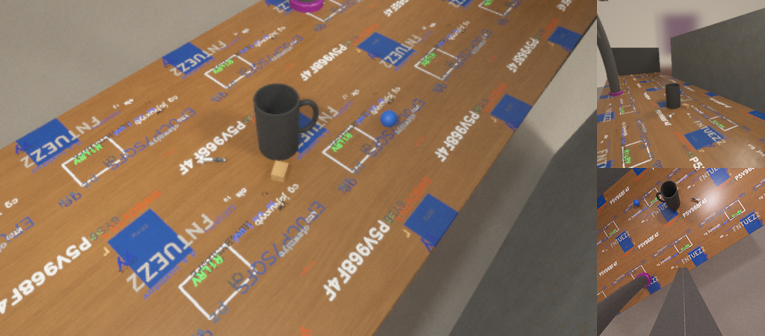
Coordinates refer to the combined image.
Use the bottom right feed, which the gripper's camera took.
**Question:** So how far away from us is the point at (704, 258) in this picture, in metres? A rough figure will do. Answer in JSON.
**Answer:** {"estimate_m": 0.47}

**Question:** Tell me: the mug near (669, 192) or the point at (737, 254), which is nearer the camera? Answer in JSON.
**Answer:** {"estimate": "mug near (669, 192)"}

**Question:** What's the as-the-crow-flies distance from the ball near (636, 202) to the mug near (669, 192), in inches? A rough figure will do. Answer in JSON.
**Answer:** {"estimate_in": 8}

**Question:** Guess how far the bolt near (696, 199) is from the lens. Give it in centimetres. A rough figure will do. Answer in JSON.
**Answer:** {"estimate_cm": 44}

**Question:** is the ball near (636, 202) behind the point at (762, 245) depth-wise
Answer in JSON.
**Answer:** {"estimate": false}

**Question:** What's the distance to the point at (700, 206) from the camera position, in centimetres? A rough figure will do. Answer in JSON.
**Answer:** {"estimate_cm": 46}

